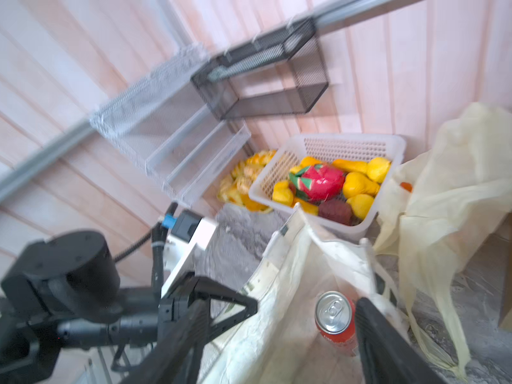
> The plastic bag near 474,178 within 70 centimetres of the fingers' ends?
yes
